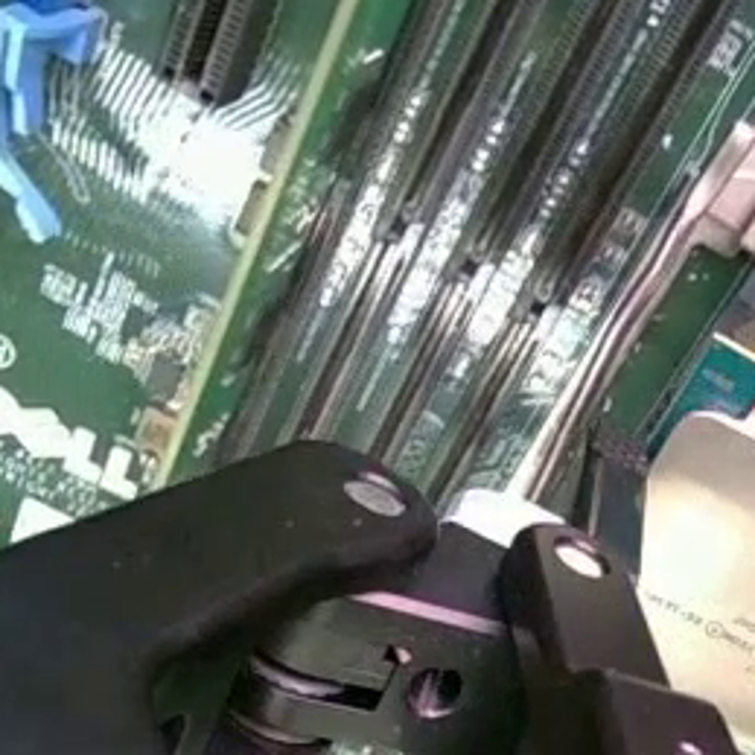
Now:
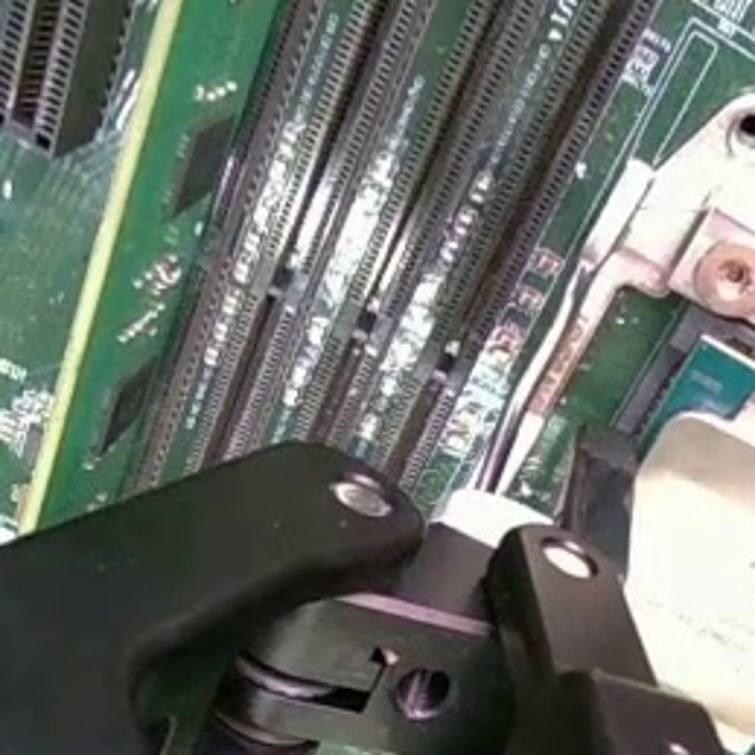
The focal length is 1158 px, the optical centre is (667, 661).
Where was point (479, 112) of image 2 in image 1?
[585, 85]
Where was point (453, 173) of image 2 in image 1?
[556, 139]
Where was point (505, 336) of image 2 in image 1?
[589, 288]
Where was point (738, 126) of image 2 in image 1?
out of view
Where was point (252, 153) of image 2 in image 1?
[381, 114]
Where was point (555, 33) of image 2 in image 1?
[653, 19]
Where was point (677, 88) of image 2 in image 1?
out of view
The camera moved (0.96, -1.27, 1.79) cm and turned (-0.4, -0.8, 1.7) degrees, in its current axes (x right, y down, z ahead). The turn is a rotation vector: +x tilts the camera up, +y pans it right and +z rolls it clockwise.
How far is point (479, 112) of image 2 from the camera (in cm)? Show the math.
Match in image 1: (585, 85)
Lens distortion: small
Without the rotation = (585, 85) rotated by (0.4, 0.8, -1.7) degrees = (584, 78)
Disparity in x = 584 - 479 = 105 px
Pixels from centre = 584 - 667 = -83 px
Depth = (focal length · move right - pixels from centre · move ahead) / disparity = (1158 · 0.96 - (-83) · 1.79) / 105 = (1111.68 - (-148.57)) / 105 = 1260.25 / 105 = 12.0 cm
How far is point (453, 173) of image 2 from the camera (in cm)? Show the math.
Match in image 1: (556, 139)
Lens distortion: small
Without the rotation = (556, 139) rotated by (0.4, 0.8, -1.7) degrees = (556, 133)
Disparity in x = 556 - 453 = 103 px
Pixels from centre = 556 - 667 = -111 px
Depth = (focal length · move right - pixels from centre · move ahead) / disparity = (1158 · 0.96 - (-111) · 1.79) / 103 = (1111.68 - (-198.69)) / 103 = 1310.37 / 103 = 12.7 cm
